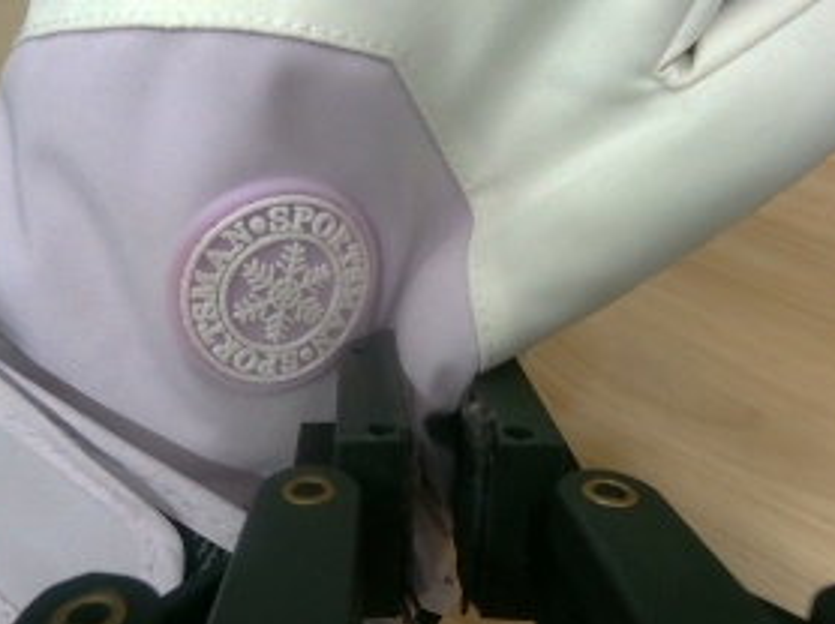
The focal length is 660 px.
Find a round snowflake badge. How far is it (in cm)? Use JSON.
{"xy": [280, 268], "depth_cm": 8.8}
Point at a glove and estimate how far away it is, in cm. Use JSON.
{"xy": [280, 178], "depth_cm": 8.2}
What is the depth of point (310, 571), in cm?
6.0
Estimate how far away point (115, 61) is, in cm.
7.8
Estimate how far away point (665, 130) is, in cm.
8.0
